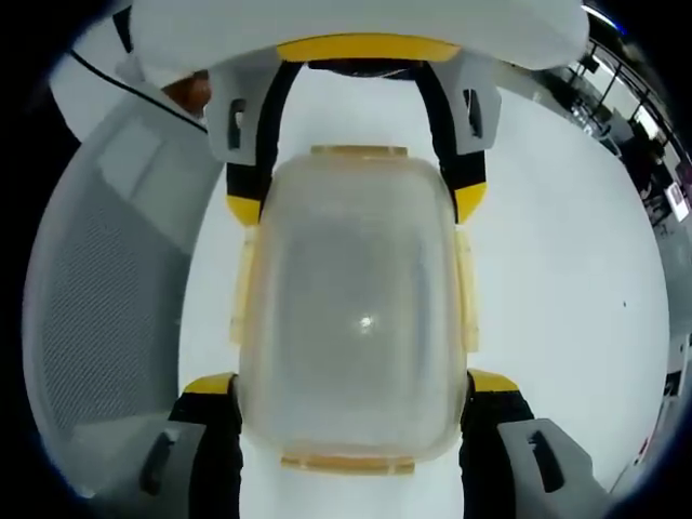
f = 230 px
Depth of the spot at pixel (x=403, y=143) from the viewer? A rough figure will do. Write numbers in words.

Twenty-three centimetres

camera to the spot at pixel (x=242, y=228) distance pls
A rough figure will do. Write numbers in words.

Twenty centimetres

Measure the straight-line distance from the spot at pixel (x=242, y=228) to the spot at pixel (x=357, y=414). A rough figure will do. Write numbers in words.

Eighteen centimetres

Could you estimate how far the spot at pixel (x=357, y=414) is from the camera? A rough figure will do. Write numbers in words.

Ten centimetres

Report the point-to-point distance between the spot at pixel (x=197, y=177) and the spot at pixel (x=360, y=175). A rough figure will do. Write numbers in words.

Twenty-one centimetres

